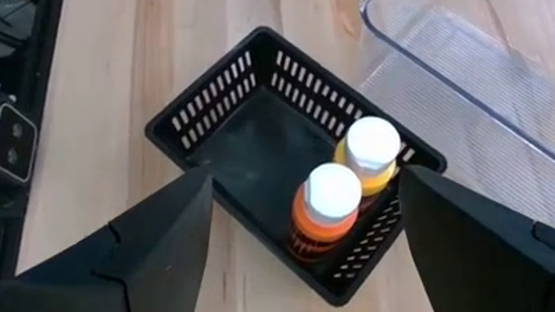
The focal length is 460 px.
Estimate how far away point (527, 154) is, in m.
0.336
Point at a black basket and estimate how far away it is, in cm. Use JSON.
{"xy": [255, 124], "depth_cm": 33.8}
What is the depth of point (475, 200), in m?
0.084
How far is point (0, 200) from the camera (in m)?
0.302
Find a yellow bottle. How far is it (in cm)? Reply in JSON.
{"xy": [366, 150], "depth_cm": 22.5}
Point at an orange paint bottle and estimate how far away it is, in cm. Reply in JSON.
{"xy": [329, 192], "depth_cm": 21.4}
